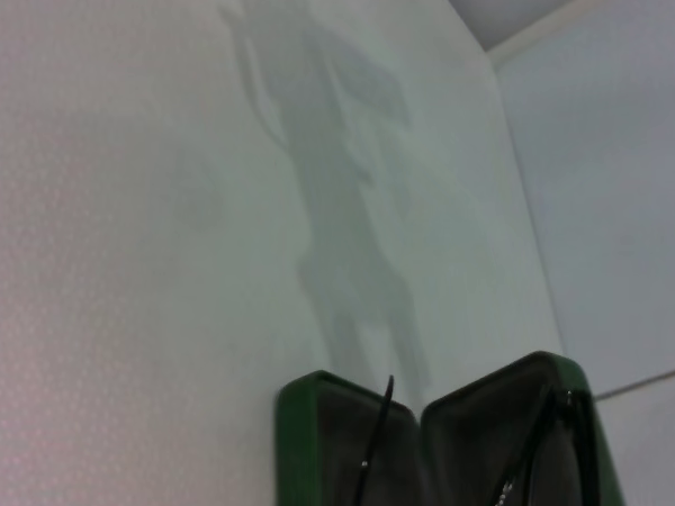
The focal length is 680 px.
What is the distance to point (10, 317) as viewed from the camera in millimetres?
146

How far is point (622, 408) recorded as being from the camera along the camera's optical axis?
0.431m

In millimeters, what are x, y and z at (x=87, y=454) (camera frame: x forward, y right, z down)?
(149, -54, 44)

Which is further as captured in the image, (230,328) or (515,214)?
(515,214)

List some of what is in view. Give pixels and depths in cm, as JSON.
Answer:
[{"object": "case", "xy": [298, 439], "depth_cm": 19.8}]

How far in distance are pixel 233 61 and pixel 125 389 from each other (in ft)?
0.463

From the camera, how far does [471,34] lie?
0.602 metres

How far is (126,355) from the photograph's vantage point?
0.549 feet

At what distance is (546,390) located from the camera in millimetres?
207

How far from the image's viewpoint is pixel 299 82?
297 millimetres

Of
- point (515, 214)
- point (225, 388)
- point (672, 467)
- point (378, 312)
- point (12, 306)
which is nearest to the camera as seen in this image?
point (12, 306)

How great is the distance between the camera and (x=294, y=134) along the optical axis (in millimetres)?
276

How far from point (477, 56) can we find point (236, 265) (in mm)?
434

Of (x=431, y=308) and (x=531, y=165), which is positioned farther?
(x=531, y=165)

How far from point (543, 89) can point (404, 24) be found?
0.549 feet

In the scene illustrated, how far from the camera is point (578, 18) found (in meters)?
0.571

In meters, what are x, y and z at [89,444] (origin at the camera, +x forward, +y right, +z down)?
(0.150, -0.054, 0.042)
